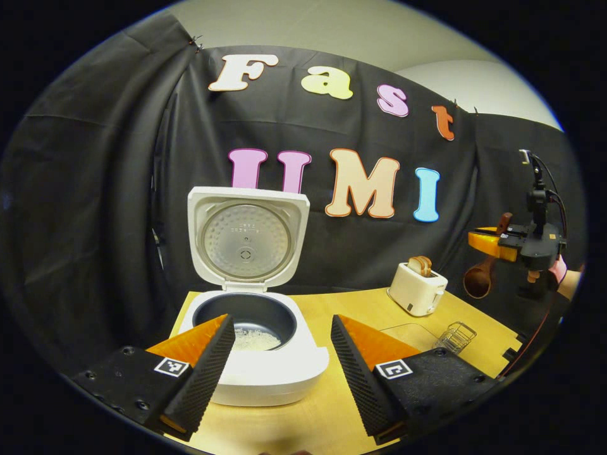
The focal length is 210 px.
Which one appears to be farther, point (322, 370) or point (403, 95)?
point (403, 95)

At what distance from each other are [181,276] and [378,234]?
2.780 feet

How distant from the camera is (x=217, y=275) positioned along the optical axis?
419mm

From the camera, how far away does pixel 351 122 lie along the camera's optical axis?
2.333ft

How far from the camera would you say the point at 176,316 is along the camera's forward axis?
686mm

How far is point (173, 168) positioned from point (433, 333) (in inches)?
42.38

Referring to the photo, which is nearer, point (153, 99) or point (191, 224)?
point (191, 224)

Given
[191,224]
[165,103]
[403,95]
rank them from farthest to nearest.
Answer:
[403,95], [165,103], [191,224]

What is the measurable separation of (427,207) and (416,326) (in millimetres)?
593

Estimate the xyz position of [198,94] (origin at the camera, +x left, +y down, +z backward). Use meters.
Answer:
(0.424, -0.644, -0.584)

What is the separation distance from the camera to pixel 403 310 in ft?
2.03

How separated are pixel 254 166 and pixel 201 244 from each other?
1.514 feet

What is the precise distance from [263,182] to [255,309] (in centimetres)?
52.0

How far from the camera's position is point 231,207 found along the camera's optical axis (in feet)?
1.17

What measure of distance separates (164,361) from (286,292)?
0.83 metres

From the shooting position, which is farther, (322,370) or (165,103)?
(165,103)

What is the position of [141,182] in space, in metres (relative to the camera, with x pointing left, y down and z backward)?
(0.531, -0.175, -0.497)

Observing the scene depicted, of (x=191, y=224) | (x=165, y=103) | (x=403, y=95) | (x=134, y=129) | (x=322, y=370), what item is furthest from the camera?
(x=403, y=95)

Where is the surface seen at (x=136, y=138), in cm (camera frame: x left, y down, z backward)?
(53.1, -33.4, -42.2)

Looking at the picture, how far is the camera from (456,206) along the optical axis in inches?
31.24

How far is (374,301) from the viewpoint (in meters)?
0.70

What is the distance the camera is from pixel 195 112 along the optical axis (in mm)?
598

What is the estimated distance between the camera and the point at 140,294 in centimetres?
51.0
